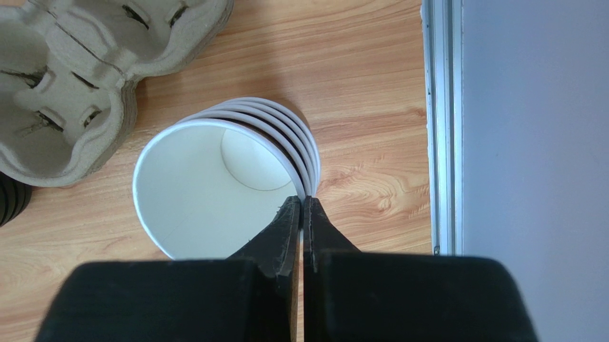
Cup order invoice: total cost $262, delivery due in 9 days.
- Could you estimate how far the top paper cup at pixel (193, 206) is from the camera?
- approx. 7.1 in
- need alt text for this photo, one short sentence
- A black gripper reaches a stack of white cups lying on a wooden surface beside a molded pulp tray.
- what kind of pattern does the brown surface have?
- wood grain
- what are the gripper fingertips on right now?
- rim of the white cups
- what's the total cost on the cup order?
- The total cost is $262.
